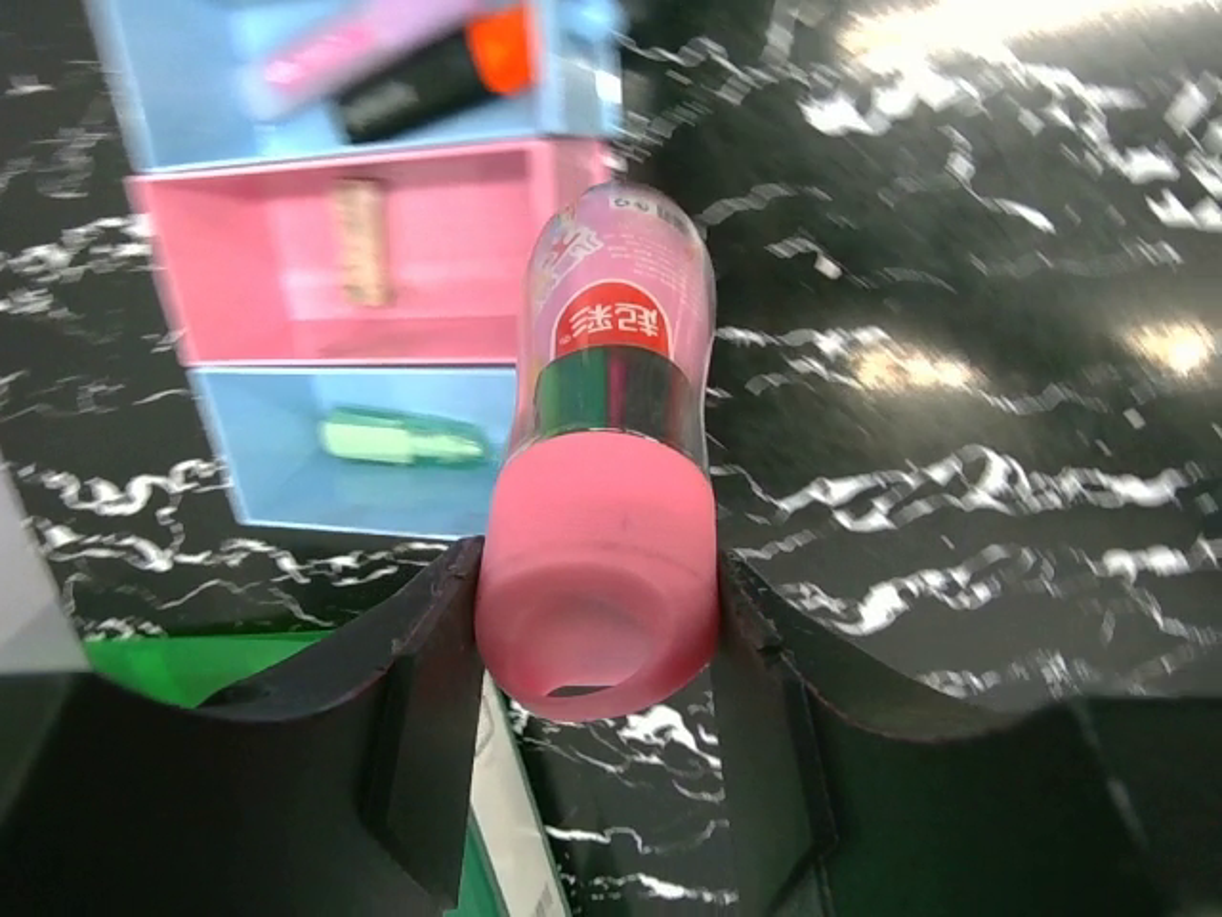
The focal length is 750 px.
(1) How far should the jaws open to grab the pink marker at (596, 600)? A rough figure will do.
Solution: ~4 centimetres
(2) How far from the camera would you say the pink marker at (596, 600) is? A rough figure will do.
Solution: ~12 centimetres
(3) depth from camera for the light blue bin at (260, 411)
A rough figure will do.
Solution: ~34 centimetres
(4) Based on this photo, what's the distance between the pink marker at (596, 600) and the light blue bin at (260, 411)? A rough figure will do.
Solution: ~28 centimetres
